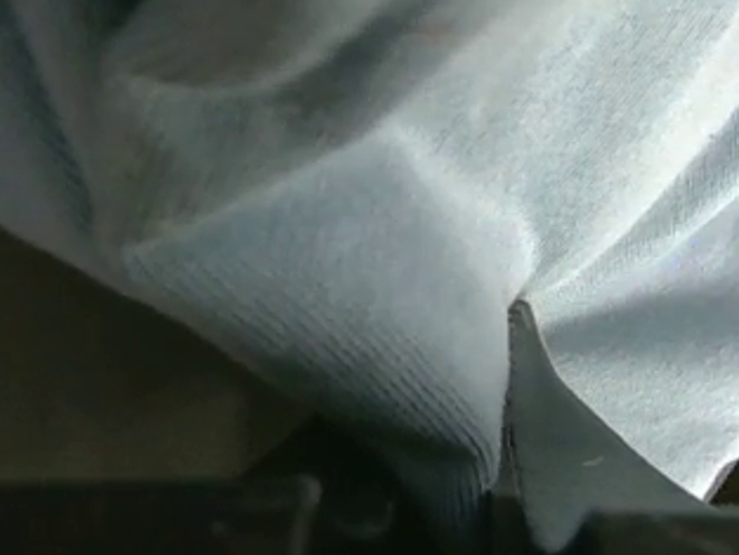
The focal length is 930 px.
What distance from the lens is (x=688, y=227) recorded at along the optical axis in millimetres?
159

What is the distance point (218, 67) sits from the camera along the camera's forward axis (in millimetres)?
82

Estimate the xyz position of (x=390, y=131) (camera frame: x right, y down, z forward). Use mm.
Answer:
(2, -15, 91)

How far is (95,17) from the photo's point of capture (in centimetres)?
8.2

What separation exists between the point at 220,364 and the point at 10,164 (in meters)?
0.04

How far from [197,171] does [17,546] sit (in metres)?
0.05

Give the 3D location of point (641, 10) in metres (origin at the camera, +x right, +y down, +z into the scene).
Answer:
(0.036, -0.035, 0.116)

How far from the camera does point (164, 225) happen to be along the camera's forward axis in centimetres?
8.1

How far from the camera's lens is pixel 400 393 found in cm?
9.1

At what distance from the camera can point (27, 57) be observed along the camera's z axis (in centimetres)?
8.3

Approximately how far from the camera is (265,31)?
0.270 feet

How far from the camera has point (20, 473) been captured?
0.10m

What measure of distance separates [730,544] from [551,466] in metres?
0.05

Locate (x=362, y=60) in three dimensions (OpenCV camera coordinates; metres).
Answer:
(-0.001, -0.021, 0.088)

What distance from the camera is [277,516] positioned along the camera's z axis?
0.116ft

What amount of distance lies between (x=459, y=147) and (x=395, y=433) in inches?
1.28

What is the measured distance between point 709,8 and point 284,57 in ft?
0.23

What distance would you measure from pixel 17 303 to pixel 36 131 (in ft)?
0.06

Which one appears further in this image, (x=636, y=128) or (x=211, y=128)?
(x=636, y=128)
